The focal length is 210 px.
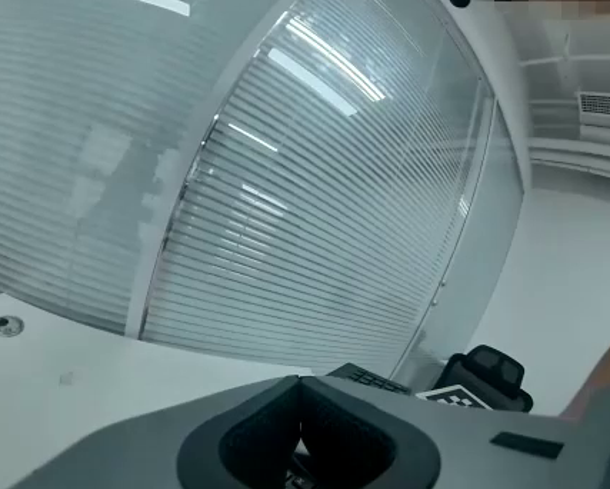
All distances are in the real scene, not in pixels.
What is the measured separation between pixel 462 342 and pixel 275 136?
5.665 ft

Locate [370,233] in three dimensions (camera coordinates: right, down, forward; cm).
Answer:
(19.5, -3.4, 63.3)

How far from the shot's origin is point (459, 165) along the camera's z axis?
80.4cm

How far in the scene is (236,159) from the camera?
42.9 centimetres

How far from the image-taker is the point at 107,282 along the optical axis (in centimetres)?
33.8

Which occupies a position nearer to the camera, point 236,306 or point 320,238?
point 236,306

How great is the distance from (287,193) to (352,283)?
329 mm

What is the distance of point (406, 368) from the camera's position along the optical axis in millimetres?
922

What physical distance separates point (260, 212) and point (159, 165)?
0.23 meters

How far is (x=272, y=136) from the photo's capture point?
0.45 metres

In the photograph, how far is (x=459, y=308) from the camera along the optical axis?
106.6cm

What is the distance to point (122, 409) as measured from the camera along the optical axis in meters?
0.20

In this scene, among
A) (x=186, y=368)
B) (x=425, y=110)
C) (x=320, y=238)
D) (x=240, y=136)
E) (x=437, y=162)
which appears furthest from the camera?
(x=437, y=162)

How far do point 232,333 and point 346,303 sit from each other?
1.148ft

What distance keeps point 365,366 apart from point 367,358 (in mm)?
43

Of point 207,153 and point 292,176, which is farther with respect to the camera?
point 292,176

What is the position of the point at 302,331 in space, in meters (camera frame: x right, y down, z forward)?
(-0.007, 0.249, 0.588)

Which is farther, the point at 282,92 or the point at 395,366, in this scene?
the point at 395,366

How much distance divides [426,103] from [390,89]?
18.8cm

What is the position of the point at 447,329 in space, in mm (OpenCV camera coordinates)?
(834, 468, 1061)

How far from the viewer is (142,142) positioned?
0.33 m

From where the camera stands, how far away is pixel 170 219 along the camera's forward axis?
14.71 inches

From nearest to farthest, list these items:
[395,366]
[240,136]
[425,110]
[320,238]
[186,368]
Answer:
[186,368]
[240,136]
[320,238]
[425,110]
[395,366]
